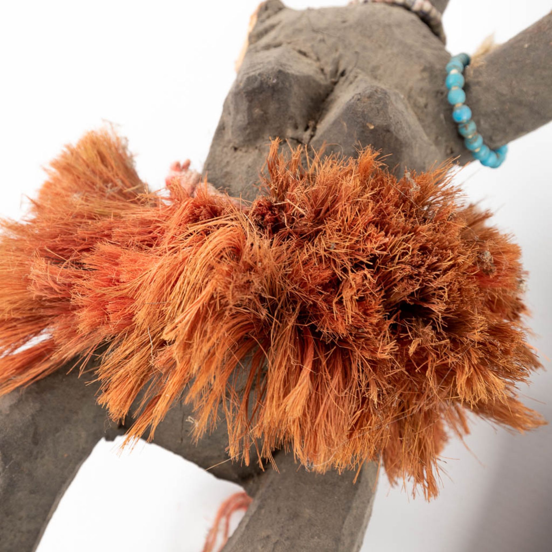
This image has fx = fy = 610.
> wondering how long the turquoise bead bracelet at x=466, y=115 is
3.5 cm.
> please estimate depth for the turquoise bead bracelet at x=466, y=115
18.3 cm.
